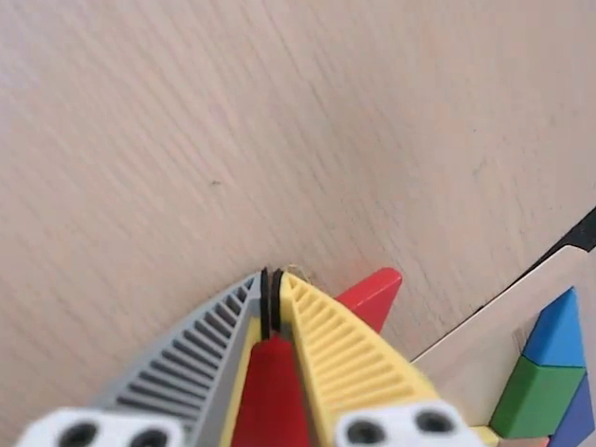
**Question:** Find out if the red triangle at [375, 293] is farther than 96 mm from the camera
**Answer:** Yes

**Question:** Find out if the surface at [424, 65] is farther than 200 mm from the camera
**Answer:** No

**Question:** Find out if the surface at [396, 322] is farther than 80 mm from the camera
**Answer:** Yes

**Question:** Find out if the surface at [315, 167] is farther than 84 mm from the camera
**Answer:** Yes

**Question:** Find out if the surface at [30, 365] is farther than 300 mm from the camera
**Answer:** No

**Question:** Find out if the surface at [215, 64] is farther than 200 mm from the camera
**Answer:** No

